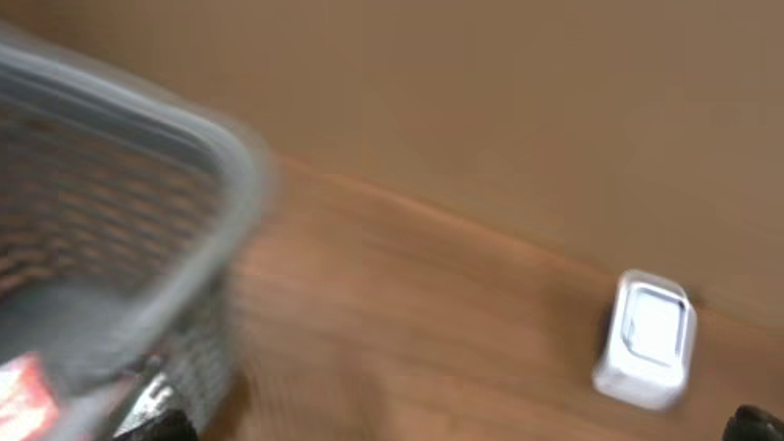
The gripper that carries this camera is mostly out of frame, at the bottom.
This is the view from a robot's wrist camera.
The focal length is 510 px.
Relative to my gripper, is the grey basket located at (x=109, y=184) on the left or the right?
=> left
If the gripper moves 560 millimeters in the direction it points, is it still short of the grey basket, or not? (yes/no)
=> no
